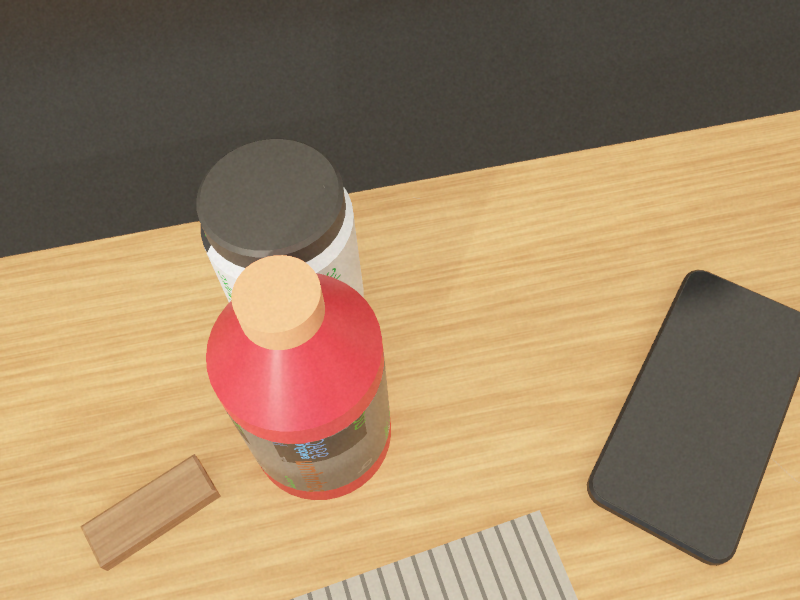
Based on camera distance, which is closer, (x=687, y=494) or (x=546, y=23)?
(x=687, y=494)

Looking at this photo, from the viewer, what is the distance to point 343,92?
1.720 ft

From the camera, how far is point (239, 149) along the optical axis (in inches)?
13.42

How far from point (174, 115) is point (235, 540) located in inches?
11.53

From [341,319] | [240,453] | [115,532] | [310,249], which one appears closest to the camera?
[341,319]

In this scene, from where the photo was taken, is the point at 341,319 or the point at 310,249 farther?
the point at 310,249

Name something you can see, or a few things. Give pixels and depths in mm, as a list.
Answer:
- bottle (302, 377): 268 mm
- jar (277, 211): 324 mm

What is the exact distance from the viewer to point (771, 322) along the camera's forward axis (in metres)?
0.389

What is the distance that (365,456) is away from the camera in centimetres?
33.2

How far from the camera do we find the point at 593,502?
0.355 metres

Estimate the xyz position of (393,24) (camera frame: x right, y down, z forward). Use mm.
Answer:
(-4, -174, 483)

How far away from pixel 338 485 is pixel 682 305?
0.198 m

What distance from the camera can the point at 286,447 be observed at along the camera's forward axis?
0.291m

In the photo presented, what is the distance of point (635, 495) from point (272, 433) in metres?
0.173

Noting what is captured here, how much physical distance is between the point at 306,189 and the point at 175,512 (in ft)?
0.516

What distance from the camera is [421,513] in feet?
1.162

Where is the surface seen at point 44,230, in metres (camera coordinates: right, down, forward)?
(-0.271, -0.053, 0.582)

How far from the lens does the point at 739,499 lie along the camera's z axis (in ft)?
1.134
